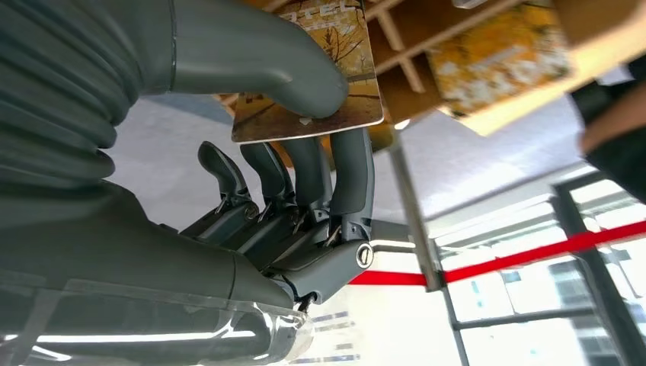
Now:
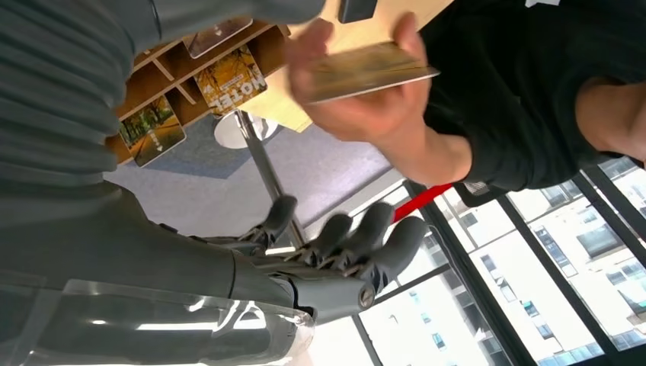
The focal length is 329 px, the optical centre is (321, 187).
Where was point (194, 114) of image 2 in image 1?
[414, 109]
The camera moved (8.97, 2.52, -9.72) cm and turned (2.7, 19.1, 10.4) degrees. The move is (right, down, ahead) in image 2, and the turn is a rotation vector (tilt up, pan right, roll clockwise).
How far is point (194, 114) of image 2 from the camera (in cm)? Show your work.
Match in image 1: (414, 109)
Lens distortion: small
Corrected for the turn = (414, 109) rotated by (-2.7, -19.1, -10.4) degrees = (289, 122)
Disparity in x = 289 - 194 = 95 px
Pixels from centre = 289 - 321 = -32 px
Depth = (focal length · move right - pixels from centre · move ahead) / disparity = (329 · 8.97 - (-32) · (-9.72)) / 95 = (2951.13 - 311.04) / 95 = 2640.09 / 95 = 27.8 cm
